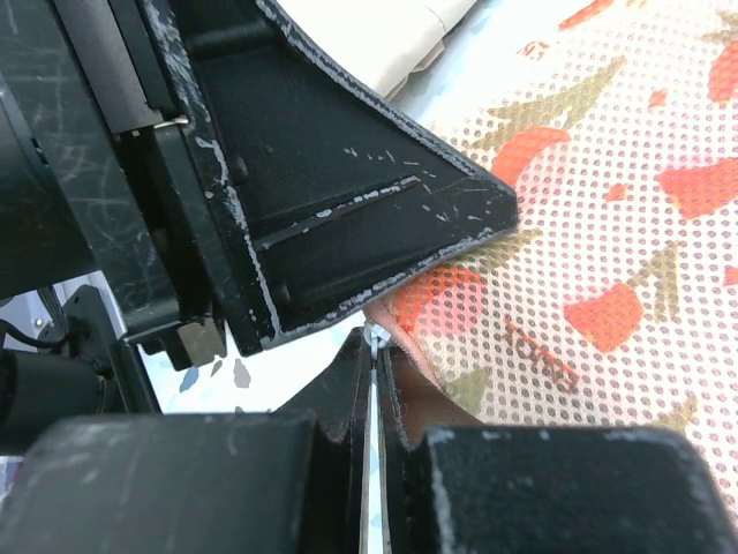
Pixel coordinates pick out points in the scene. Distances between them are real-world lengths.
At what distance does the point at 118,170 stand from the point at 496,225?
10.1 cm

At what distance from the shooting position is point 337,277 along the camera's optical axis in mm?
118

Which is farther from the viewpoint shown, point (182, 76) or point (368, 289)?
point (368, 289)

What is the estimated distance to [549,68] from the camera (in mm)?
142

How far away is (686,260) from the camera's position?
0.125 meters

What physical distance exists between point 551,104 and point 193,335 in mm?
124

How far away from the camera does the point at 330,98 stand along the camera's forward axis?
0.106m

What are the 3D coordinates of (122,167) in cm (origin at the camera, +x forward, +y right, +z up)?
(7.7, -4.4, 2.0)

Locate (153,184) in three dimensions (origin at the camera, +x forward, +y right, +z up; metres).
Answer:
(0.088, -0.044, 0.020)

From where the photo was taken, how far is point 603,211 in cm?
13.3

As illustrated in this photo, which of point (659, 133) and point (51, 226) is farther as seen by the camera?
point (659, 133)

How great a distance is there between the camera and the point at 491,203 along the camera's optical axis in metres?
0.135

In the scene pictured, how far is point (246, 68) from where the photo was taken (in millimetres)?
96

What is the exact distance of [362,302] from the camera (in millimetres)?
118

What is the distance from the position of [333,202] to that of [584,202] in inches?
2.98

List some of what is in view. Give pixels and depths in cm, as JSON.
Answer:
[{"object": "bag", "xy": [611, 266], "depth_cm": 12.8}]

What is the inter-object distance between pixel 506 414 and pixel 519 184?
0.068 m

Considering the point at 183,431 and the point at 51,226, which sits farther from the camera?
the point at 51,226
